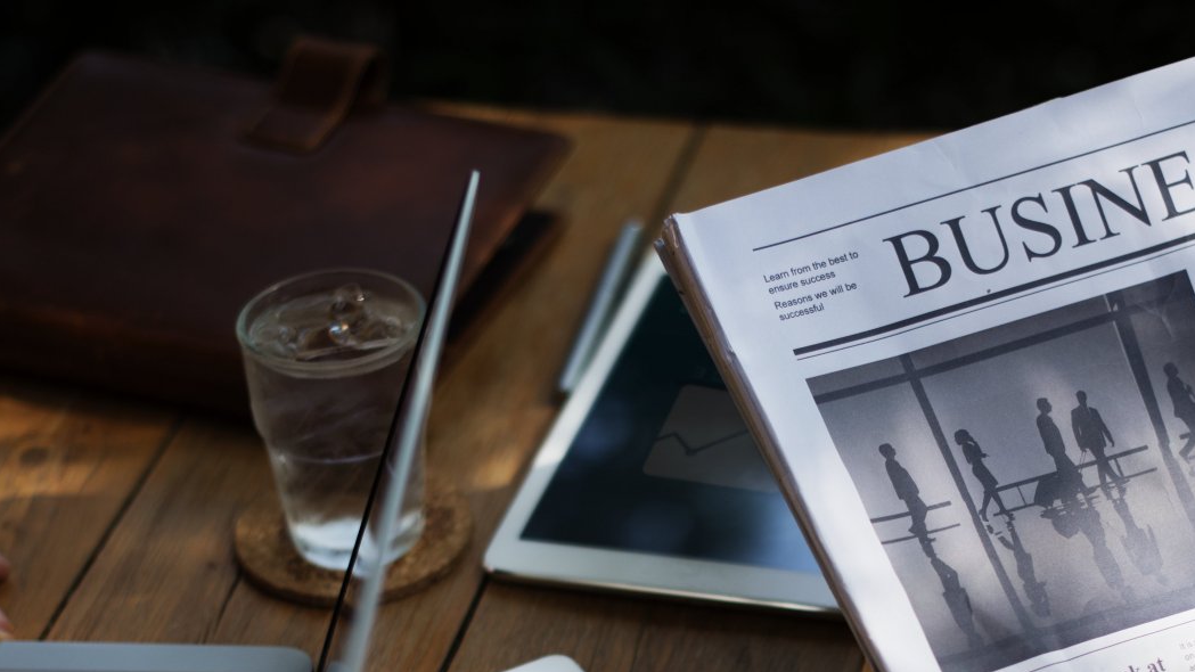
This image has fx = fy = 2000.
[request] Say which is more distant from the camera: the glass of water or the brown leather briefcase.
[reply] The brown leather briefcase
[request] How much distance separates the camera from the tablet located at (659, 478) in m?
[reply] 0.850 metres
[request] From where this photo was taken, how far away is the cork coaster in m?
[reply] 0.807 metres
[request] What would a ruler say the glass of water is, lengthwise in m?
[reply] 0.119 metres
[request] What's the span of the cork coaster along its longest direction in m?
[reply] 0.097 metres
